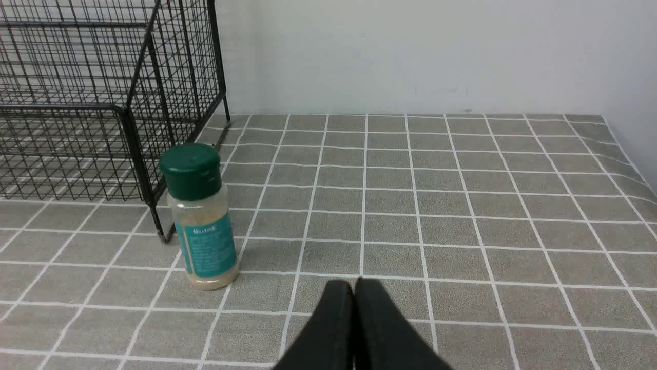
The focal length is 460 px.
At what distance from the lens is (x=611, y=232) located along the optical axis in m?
0.39

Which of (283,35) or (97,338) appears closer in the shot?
(97,338)

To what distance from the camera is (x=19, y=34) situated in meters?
0.56

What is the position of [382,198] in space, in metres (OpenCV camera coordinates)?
(0.040, 0.005, 0.422)

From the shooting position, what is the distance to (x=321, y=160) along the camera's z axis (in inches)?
18.82

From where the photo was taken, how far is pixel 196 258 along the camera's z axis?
313 mm

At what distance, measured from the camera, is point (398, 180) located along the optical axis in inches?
17.56

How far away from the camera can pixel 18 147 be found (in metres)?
0.47

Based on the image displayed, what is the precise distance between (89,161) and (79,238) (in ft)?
0.40

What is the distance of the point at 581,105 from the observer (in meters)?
0.57

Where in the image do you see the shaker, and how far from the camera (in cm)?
(207, 240), 30.3 cm

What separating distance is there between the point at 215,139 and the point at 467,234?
0.29 meters

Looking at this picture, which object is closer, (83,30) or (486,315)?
(486,315)

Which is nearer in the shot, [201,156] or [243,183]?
[201,156]

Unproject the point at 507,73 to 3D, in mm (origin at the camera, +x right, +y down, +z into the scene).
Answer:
(204, -144, 562)

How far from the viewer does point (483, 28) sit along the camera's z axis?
1.743 ft

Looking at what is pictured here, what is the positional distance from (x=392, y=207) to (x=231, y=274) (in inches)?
6.05

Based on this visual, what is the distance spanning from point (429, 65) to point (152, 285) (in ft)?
1.30
